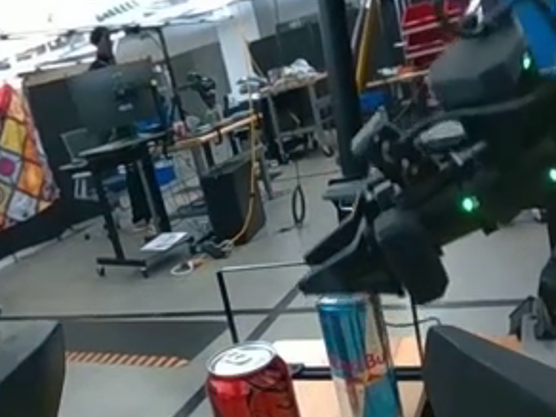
depth from camera for the surface at column 122, row 360
Answer: 3.06 m.
For this image, determine the depth of the surface at column 172, row 246.
Answer: It's 4.44 m away.
Depth reading at the surface at column 84, row 168?
Answer: I'd say 4.31 m.
Give me the depth of the surface at column 496, row 330.
Answer: Roughly 2.63 m from the viewpoint.
If you measured straight from the surface at column 172, row 246 to the surface at column 496, row 330 with a ruler, what would you get?
Answer: Straight line: 2.46 m.
What's the depth to the surface at column 90, row 19?
Answer: The camera is 5.54 m from the surface at column 90, row 19.
